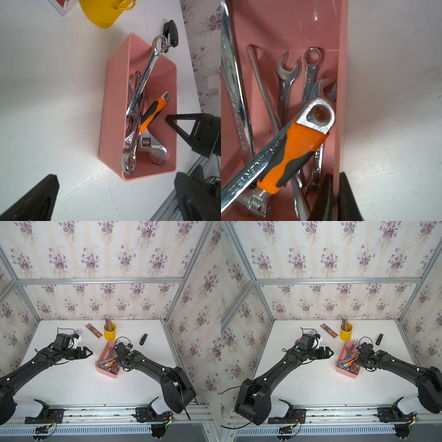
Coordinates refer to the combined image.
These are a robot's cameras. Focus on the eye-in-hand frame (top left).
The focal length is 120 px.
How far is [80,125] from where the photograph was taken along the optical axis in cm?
23.9

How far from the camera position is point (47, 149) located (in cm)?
20.7

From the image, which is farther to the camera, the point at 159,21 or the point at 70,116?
the point at 159,21

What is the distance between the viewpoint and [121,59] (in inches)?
8.96

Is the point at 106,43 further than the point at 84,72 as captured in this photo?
Yes

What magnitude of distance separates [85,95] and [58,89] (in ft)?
0.166

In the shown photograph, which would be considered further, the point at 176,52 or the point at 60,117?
the point at 176,52

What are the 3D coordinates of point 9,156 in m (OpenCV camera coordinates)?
(-0.139, 0.060, 0.181)

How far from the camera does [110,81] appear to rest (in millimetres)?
260

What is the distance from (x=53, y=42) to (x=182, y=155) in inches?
19.67

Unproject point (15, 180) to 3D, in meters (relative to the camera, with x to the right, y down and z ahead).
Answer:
(-0.132, 0.092, 0.183)

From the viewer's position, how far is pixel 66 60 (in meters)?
0.235

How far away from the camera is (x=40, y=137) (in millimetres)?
203

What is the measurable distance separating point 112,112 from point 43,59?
144mm

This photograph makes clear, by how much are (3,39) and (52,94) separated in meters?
0.095

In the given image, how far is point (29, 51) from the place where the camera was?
0.671ft

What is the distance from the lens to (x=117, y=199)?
0.896 ft
